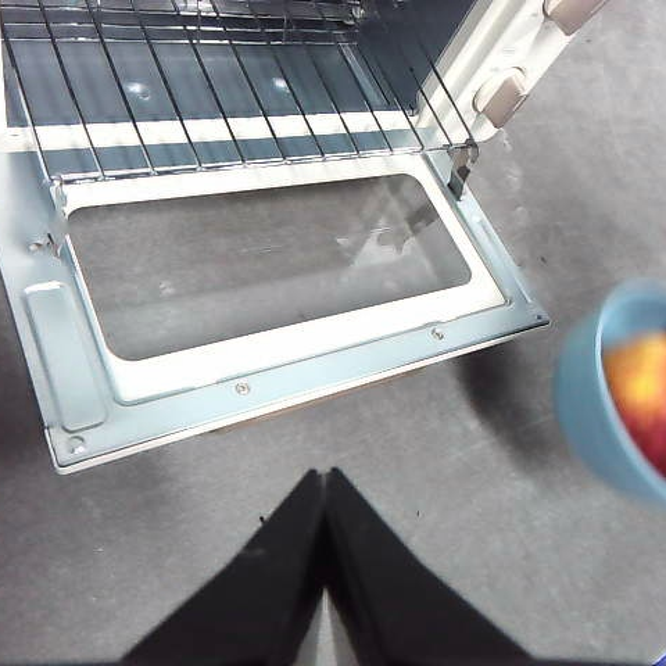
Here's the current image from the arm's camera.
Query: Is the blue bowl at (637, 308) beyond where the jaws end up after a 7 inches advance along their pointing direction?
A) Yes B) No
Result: A) Yes
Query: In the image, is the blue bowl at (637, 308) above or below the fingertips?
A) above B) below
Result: A) above
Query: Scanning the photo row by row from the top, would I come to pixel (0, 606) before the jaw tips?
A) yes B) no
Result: B) no
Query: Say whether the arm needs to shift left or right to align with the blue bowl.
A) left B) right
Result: B) right
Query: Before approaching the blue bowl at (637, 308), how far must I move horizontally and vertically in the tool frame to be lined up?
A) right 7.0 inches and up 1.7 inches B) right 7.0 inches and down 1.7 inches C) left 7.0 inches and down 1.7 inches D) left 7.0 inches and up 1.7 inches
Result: B) right 7.0 inches and down 1.7 inches
